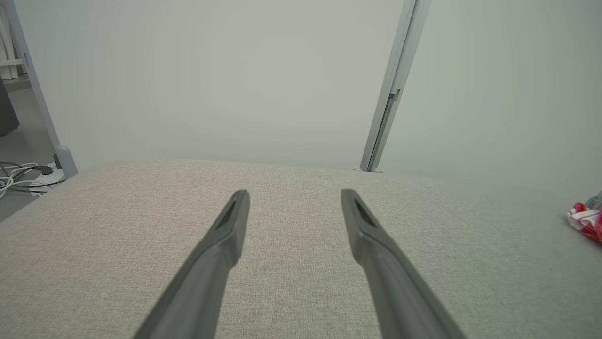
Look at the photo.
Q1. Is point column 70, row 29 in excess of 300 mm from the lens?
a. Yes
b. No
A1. a. Yes

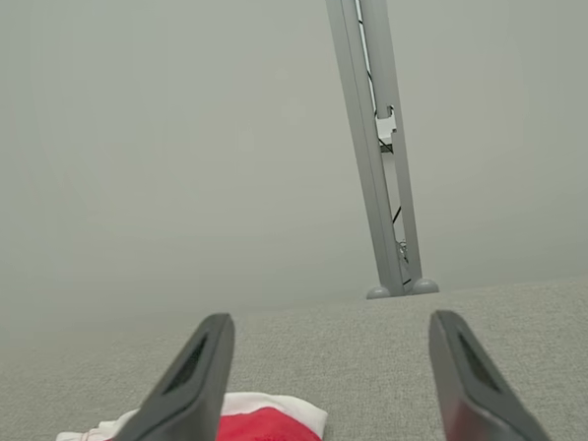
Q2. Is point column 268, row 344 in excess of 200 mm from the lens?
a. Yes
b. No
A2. a. Yes

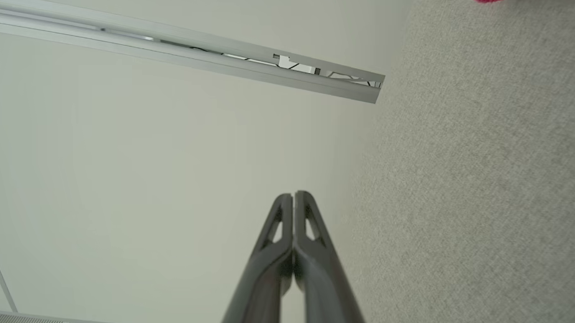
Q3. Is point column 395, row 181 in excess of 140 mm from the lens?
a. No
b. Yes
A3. b. Yes

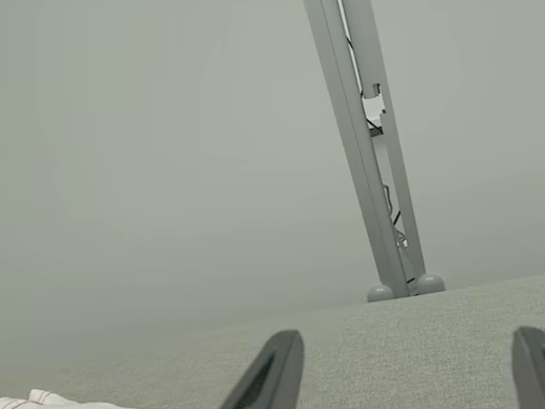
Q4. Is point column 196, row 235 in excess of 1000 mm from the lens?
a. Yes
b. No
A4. b. No

